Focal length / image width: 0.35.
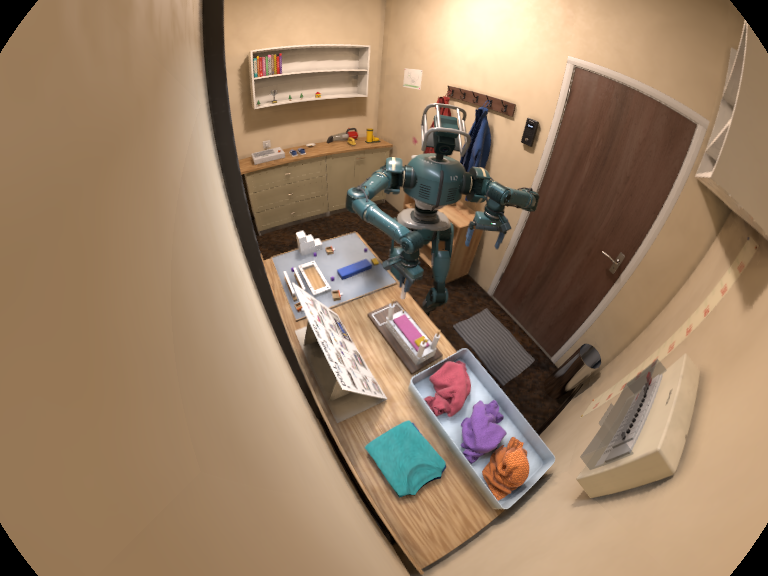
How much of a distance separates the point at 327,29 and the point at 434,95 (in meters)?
1.382

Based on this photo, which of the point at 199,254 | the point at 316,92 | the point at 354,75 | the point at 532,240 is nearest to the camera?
the point at 199,254

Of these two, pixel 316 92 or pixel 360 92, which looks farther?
pixel 360 92

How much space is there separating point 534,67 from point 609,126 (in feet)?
2.037

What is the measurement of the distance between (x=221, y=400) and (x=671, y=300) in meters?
1.865

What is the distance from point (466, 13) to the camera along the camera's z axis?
1.261 meters

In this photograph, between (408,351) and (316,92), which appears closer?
(408,351)

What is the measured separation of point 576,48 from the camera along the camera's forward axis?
2.737 feet

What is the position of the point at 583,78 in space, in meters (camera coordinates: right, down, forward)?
(1.156, -1.214, 0.926)

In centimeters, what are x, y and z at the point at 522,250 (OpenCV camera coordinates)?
(106.8, -28.9, 189.4)

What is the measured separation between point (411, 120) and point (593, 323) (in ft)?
8.086

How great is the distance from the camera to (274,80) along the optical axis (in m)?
2.001

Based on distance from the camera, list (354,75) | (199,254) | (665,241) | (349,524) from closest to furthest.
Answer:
(199,254)
(349,524)
(665,241)
(354,75)

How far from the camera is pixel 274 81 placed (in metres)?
2.009

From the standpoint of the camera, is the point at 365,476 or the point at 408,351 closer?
the point at 365,476

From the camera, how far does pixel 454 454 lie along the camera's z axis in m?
0.738

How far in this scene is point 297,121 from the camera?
8.077ft

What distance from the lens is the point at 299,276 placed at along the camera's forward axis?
1191 millimetres

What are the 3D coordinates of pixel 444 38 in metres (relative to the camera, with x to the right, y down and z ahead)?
(0.512, -2.112, 1.567)

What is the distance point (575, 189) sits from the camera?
1.327 m

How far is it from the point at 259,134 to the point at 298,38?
1.121 meters

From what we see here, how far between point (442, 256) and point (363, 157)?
1.802m

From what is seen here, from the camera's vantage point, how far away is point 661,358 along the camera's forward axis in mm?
594
